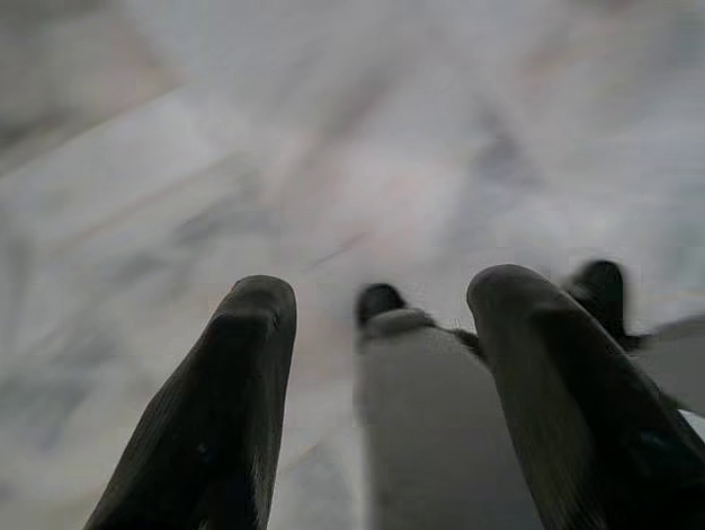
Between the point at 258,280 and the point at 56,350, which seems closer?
the point at 258,280

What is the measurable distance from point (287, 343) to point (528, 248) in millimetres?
582

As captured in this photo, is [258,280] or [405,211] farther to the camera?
[405,211]

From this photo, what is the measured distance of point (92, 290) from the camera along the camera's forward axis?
2.045ft

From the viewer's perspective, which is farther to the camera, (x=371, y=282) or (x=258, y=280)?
(x=371, y=282)

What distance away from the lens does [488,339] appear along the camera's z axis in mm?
98

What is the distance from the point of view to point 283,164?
0.61 meters

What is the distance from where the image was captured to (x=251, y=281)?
0.322 ft

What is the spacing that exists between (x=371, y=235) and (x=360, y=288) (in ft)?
0.24

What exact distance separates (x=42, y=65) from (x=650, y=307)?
106.6 centimetres

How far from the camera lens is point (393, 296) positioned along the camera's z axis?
601 millimetres

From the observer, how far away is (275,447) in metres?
0.08

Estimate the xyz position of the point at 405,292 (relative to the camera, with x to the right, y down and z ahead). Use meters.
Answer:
(0.072, 0.037, 0.619)

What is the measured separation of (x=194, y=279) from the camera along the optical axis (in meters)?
0.62

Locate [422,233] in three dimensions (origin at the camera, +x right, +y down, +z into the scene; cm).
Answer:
(9.4, -4.1, 61.5)

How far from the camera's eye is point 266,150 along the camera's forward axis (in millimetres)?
613

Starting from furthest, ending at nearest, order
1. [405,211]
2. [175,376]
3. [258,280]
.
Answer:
[405,211]
[258,280]
[175,376]

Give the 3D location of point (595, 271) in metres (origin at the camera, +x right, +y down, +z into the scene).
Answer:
(0.327, 0.008, 0.614)

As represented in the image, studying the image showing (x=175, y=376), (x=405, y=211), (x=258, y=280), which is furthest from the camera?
(x=405, y=211)

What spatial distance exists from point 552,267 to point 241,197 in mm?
430

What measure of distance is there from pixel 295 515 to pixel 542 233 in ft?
1.68

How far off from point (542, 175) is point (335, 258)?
30.5 cm

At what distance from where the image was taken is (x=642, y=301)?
622 mm
